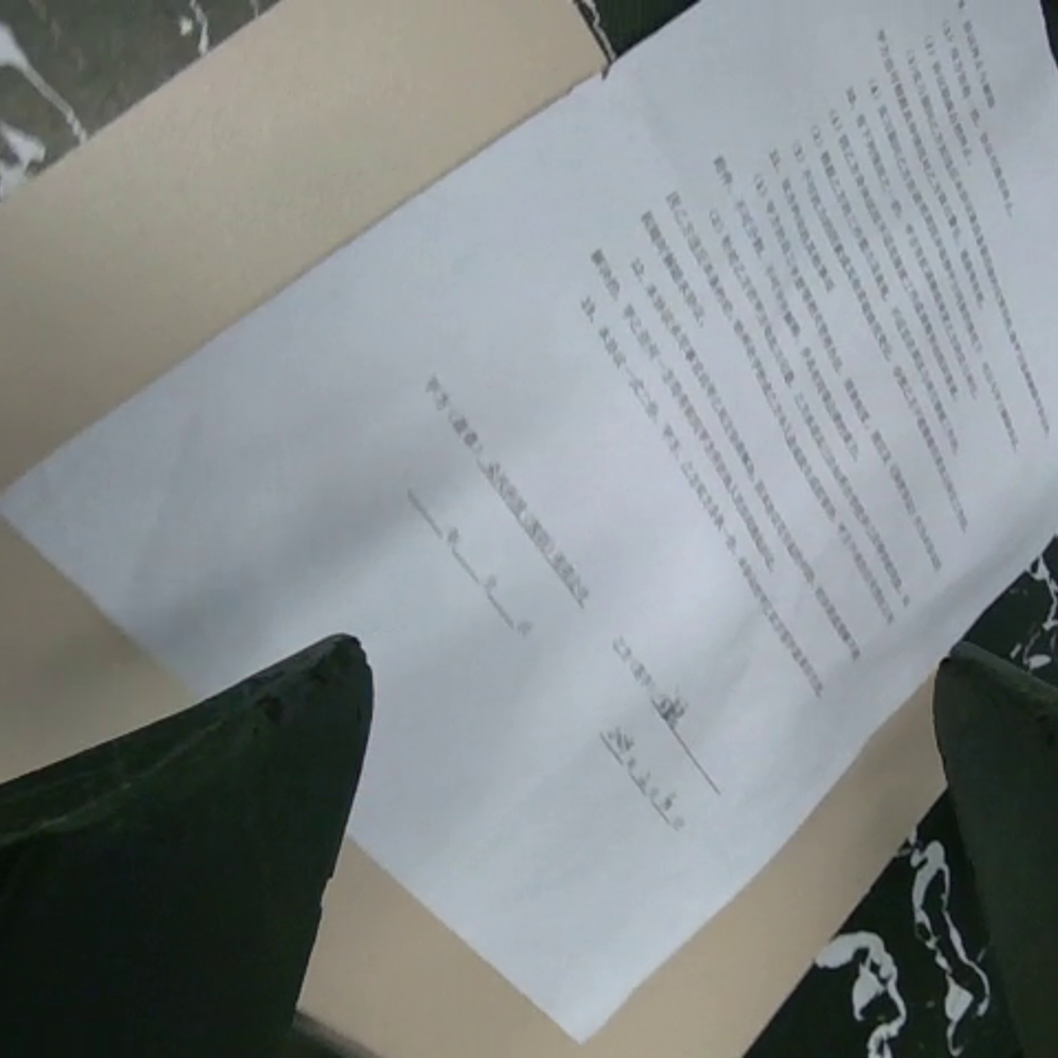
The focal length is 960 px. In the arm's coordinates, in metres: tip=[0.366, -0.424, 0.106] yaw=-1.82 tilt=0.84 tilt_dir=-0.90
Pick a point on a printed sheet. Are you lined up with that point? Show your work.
Printed sheet: pixel (627, 419)
Spot straight below the gripper: (449, 544)
Gap right in the picture: about 0.046 m
Gap up in the picture: about 0.025 m
Picture right, in the arm's axes = (cos(yaw), sin(yaw)) = (cos(-1.82), sin(-1.82)) = (-0.247, -0.969)
Picture up, in the arm's axes = (-sin(yaw), cos(yaw)) = (0.969, -0.247)
Move = gap right * picture right + gap up * picture up = 0.046 * (-0.247, -0.969) + 0.025 * (0.969, -0.247) = (0.013, -0.051) m
Goal = tip + move = (0.366, -0.424) + (0.013, -0.051) = (0.379, -0.475) m
Distance to move = sqrt(0.013^2 + (-0.051)^2) = 0.053 m
Lined up (within 0.02 m)? 0.053 >= 0.02, so no
